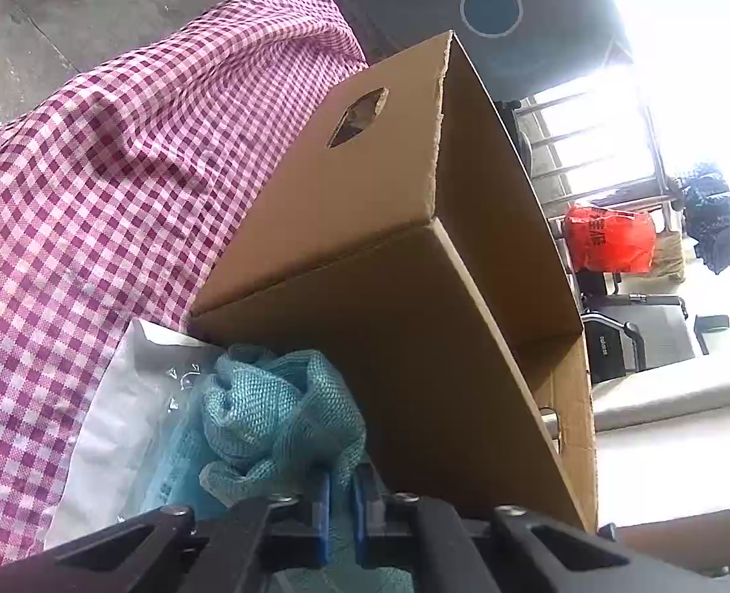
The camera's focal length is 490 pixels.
the point at [292, 191] depth value (meters) ... 0.2
camera-to-point at [503, 417] distance (meters) ... 0.2
the point at [638, 69] camera range (meters) ... 1.4
the point at [714, 217] camera distance (meters) ... 1.3
the point at [539, 90] depth estimate (meters) ... 1.6
larger camera distance the point at [627, 154] or the point at [648, 261] ... point at [627, 154]
the point at [503, 417] ↔ the point at [648, 261] distance (meters) ... 1.5
straight-line distance the point at [539, 90] to the point at [714, 217] (meters) ... 0.8
